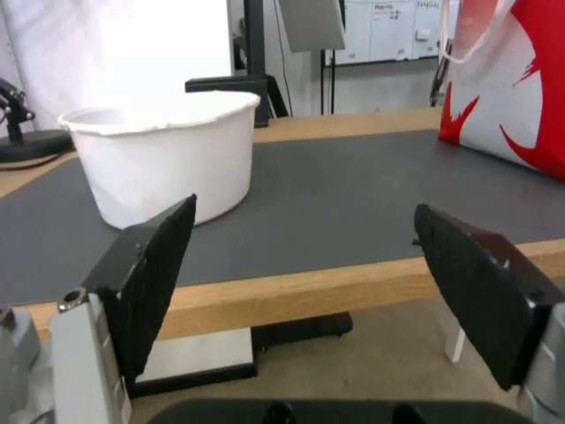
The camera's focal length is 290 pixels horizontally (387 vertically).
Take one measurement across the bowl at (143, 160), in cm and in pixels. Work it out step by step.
Physical size ≈ 18.4 cm
Edges: (82, 165), (252, 153)
Size in pixels = sqrt((252 - 82)^2 + (165 - 153)^2) = 170 px
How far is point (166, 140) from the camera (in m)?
0.27
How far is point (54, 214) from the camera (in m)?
0.36
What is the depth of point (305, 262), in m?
0.27
